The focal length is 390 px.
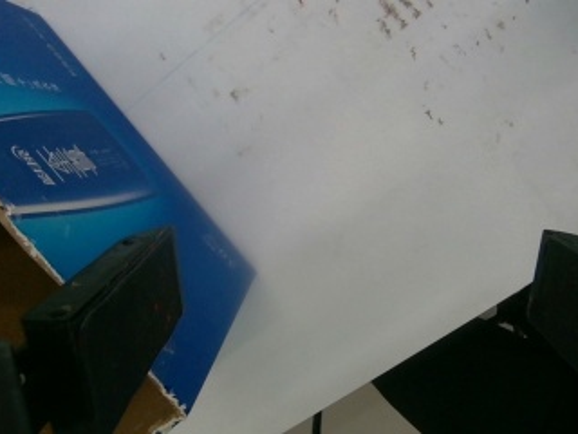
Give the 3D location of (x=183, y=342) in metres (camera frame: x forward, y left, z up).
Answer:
(0.194, 0.051, -0.061)

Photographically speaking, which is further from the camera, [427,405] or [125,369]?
[427,405]

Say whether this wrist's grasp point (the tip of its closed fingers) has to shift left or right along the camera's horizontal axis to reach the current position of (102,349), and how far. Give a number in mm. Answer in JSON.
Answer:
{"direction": "left", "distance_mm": 48}

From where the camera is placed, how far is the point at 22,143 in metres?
0.19

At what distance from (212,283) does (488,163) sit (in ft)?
0.72

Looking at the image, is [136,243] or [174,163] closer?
[136,243]

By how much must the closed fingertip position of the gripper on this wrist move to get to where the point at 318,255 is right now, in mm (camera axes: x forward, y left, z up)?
(204, -7, -24)

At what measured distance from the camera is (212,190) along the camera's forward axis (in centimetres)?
31.2

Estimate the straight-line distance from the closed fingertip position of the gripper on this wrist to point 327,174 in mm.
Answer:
193

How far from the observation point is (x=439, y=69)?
0.28 meters

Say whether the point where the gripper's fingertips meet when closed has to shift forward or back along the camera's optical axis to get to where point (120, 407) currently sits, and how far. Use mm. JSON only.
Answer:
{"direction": "back", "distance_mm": 38}

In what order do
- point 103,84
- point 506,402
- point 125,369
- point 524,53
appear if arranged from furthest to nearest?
point 506,402, point 103,84, point 524,53, point 125,369

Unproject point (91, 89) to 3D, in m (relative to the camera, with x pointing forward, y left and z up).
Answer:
(0.283, 0.138, 0.089)

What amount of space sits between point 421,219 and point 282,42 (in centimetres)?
16.9

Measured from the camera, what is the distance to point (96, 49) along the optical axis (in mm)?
295

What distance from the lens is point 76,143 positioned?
0.732ft

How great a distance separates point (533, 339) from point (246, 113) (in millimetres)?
440

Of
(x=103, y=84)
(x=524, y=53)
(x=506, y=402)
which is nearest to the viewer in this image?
(x=524, y=53)

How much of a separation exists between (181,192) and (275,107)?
3.73 inches

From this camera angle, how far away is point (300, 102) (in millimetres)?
290

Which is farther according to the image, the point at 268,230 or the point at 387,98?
the point at 268,230

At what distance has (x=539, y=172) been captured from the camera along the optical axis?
28.9 centimetres

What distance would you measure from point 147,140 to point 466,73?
0.24 m

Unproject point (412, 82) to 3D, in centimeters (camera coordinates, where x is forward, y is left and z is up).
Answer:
(27.9, -9.0, 9.8)

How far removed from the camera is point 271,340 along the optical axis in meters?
0.34

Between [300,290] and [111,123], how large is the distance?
0.19 m

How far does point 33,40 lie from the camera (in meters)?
0.26
